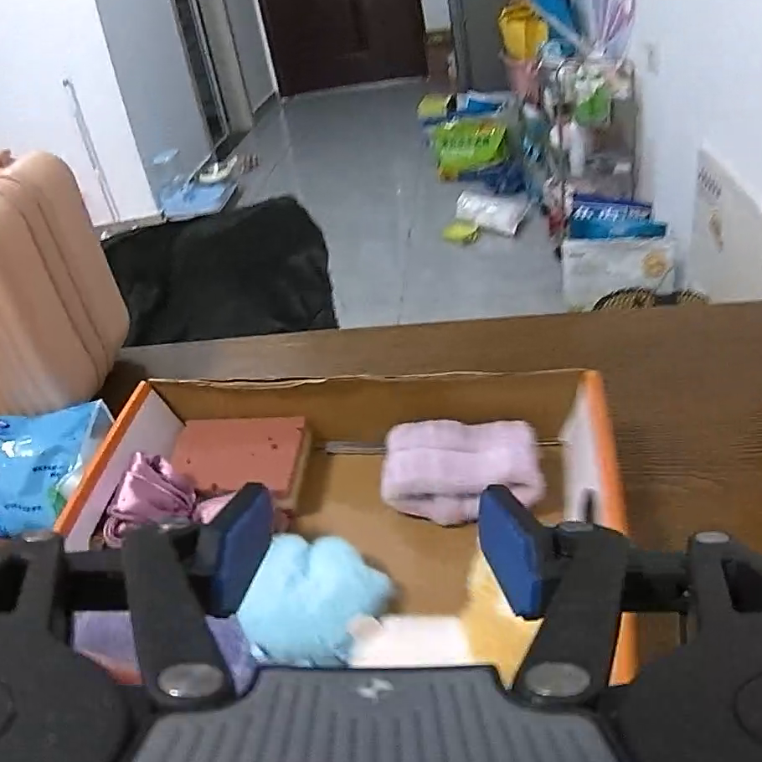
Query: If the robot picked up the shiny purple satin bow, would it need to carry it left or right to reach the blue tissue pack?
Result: Left.
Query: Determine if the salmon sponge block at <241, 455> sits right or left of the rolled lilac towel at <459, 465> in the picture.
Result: Left.
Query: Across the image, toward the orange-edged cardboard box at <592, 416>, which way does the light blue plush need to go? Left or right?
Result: Right.
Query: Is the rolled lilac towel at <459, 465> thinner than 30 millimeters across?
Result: No.
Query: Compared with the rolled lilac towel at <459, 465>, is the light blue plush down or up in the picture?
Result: Down.
